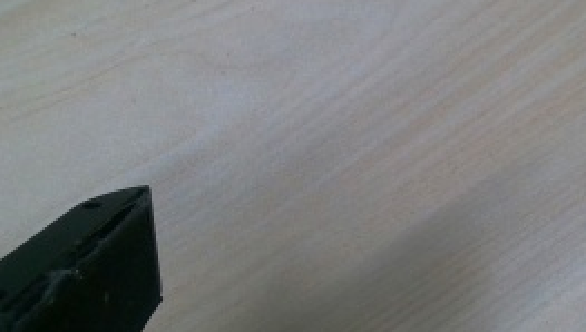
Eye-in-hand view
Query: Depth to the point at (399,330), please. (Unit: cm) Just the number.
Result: 12.7
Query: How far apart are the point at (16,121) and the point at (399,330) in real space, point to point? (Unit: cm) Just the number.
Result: 12.2
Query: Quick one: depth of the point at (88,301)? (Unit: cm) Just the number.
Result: 7.2
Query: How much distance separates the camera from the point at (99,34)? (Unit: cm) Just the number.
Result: 15.1
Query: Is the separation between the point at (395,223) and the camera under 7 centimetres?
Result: no
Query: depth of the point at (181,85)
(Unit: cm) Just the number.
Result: 14.6
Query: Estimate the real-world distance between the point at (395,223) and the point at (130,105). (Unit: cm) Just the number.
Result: 8.3
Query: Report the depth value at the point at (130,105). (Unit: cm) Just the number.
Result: 14.5
